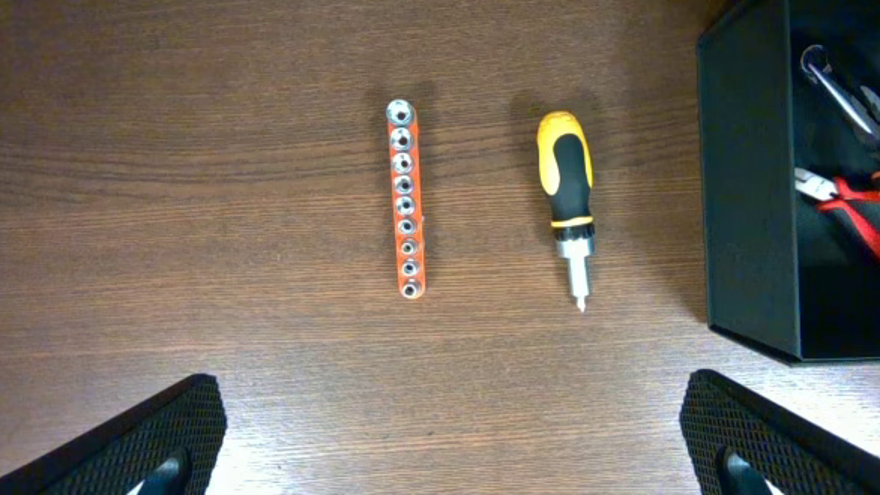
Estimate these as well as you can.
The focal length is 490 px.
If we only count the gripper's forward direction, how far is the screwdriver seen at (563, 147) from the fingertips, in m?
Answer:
0.196 m
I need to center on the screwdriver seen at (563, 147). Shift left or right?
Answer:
Right
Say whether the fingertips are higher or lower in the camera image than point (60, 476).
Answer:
Higher
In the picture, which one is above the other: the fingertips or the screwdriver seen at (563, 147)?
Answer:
The screwdriver seen at (563, 147)
